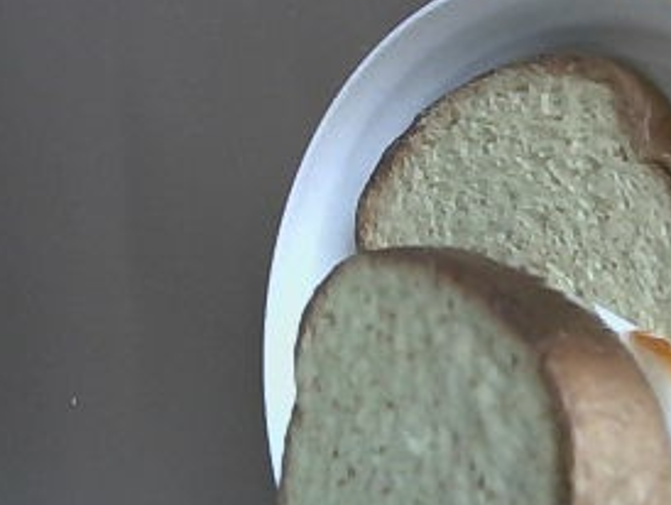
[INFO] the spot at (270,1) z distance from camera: 38.2 cm.
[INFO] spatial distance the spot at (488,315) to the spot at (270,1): 26.1 cm.
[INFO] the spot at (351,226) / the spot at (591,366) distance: 20.1 cm.
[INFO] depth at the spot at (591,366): 13.2 cm.
